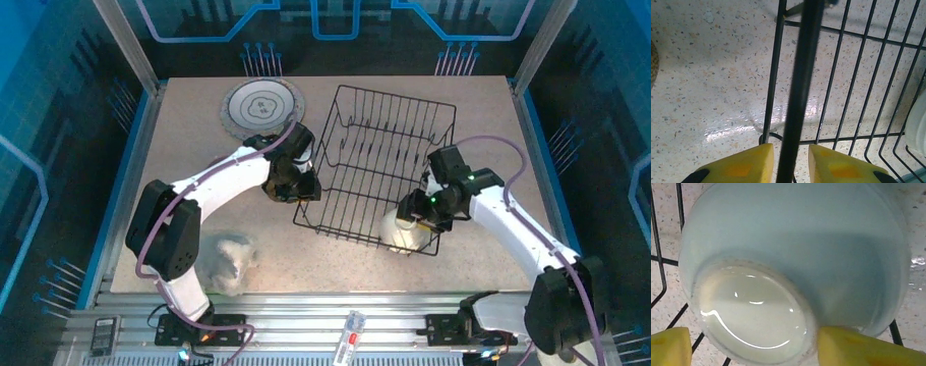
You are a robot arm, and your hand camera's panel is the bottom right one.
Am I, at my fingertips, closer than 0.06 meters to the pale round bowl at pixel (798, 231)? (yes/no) Yes.
